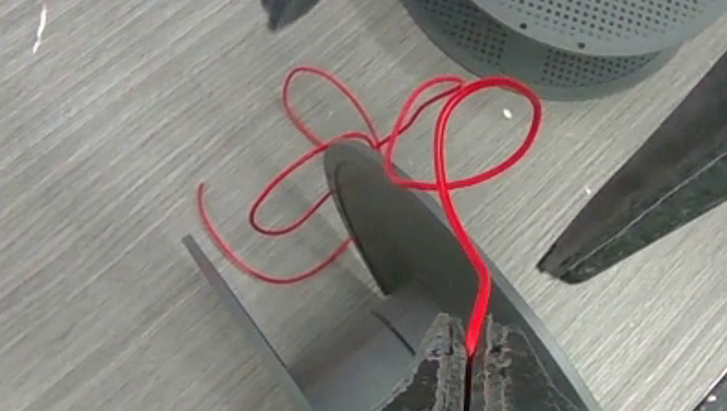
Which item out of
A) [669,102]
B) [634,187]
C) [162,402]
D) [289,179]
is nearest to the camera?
[634,187]

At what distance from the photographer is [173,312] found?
402mm

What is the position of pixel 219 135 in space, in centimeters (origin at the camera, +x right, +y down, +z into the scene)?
(-7.0, -3.5, 42.3)

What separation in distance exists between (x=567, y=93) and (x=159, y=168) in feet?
0.72

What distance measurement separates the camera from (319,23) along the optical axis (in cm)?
44.0

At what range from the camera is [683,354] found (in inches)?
16.40

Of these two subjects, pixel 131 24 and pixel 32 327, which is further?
pixel 131 24

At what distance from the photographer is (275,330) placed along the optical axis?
15.88 inches

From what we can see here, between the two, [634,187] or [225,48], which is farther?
[225,48]

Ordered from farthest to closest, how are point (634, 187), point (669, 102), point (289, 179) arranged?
point (669, 102), point (289, 179), point (634, 187)

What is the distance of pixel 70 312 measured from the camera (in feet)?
1.31

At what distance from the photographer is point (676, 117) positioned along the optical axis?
0.14 metres

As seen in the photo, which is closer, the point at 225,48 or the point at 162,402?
the point at 162,402

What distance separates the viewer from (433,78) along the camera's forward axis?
0.44 m

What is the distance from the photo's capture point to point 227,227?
0.41 m

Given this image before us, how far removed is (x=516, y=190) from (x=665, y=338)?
0.12 metres

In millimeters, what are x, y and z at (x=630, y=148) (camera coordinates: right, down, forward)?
(153, -33, 440)

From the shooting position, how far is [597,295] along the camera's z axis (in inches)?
16.54

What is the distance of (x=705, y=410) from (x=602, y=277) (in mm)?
93

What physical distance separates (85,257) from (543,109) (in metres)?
0.25

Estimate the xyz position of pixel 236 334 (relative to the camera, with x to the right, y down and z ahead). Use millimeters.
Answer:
(-60, 63, 402)

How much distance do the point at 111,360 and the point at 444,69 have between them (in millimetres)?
224

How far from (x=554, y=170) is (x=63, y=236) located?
0.25 meters
